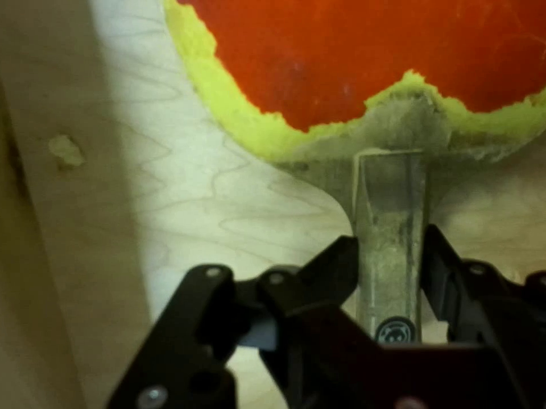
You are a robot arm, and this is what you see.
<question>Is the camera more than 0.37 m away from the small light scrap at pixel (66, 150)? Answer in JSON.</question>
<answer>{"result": false}</answer>
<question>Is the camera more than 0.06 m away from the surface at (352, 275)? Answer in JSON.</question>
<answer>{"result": true}</answer>
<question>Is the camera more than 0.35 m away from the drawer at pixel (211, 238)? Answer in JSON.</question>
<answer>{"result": false}</answer>
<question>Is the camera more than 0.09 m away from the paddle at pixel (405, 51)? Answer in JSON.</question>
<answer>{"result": true}</answer>
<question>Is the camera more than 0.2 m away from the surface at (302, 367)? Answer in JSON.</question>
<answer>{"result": false}</answer>
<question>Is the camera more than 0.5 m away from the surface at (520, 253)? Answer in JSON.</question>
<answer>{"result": false}</answer>
